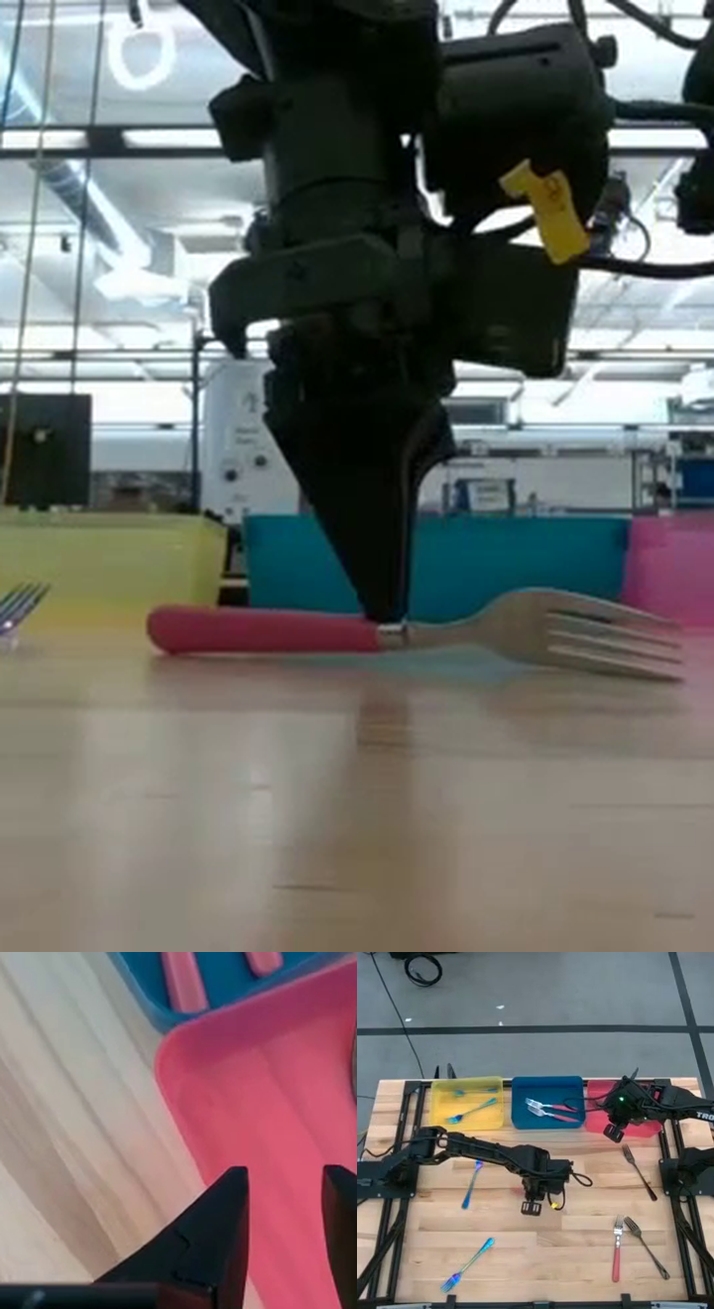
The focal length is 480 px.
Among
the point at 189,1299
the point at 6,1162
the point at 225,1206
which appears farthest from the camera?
the point at 6,1162

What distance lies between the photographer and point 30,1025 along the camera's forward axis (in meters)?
0.25

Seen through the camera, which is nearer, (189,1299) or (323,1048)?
(189,1299)

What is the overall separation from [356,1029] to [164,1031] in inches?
4.23

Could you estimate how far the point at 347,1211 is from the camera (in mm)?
85

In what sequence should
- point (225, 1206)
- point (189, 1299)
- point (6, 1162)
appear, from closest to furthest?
point (189, 1299), point (225, 1206), point (6, 1162)

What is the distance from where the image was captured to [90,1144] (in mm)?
247

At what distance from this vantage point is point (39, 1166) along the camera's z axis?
0.24 metres

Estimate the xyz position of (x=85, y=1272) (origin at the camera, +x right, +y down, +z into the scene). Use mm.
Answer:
(-43, 67, 241)

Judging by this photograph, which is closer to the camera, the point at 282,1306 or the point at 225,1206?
the point at 225,1206

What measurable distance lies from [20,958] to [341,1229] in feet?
0.74

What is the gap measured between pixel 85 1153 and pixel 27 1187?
31mm

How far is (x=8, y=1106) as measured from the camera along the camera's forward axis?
24.8 centimetres

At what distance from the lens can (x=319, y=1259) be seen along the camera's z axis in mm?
250

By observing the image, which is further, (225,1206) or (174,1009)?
(174,1009)

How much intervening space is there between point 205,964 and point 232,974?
16mm

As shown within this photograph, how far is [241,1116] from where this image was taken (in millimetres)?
256

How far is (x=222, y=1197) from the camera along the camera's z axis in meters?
0.09

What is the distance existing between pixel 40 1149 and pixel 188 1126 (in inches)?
2.85

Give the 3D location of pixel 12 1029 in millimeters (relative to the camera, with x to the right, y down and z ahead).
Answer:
(-81, -51, 252)

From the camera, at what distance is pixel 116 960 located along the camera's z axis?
0.827 feet

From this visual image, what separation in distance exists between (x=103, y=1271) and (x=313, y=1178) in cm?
11.5

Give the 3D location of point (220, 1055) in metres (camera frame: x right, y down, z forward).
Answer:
(0.023, -0.040, 0.256)
